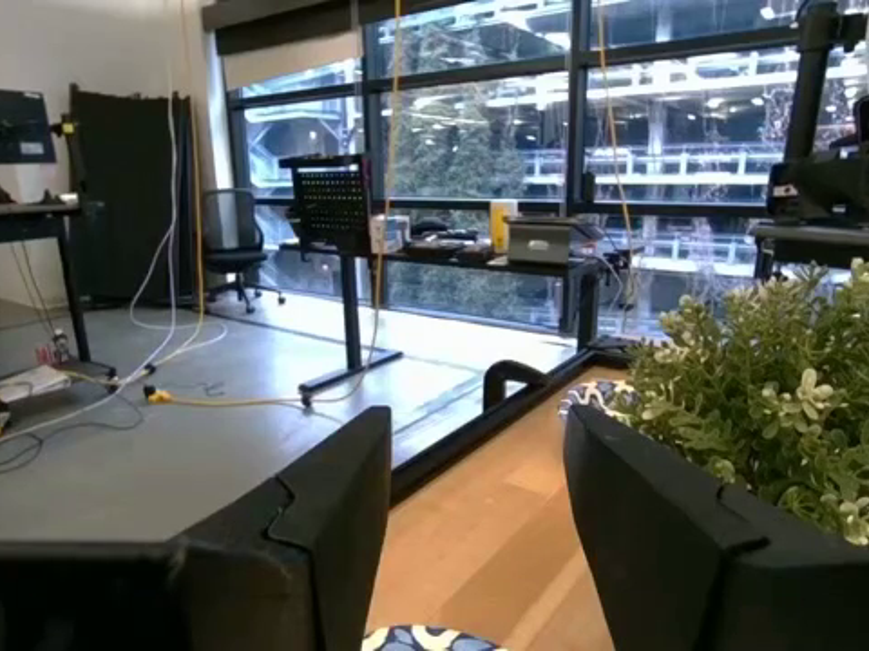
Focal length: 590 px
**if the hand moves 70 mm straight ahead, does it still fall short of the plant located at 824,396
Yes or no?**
Yes

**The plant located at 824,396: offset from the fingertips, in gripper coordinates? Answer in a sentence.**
Go 146 mm to the right, 47 mm down and 111 mm forward.

